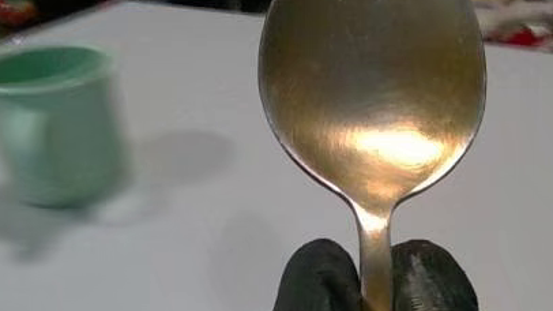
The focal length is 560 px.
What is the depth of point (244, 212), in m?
0.344
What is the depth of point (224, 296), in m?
0.283
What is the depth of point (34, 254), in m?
0.309
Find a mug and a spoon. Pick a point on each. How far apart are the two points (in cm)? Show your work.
Mug: pixel (44, 97), depth ≈ 29.7 cm
Spoon: pixel (371, 60), depth ≈ 11.5 cm
Offset across the image ≈ 16.4 cm
Depth offset = 29.7 − 11.5 = 18.2 cm
Distance = √(offset across the image² + depth offset²) = √(16.4² + 18.2²) = 24.5 cm
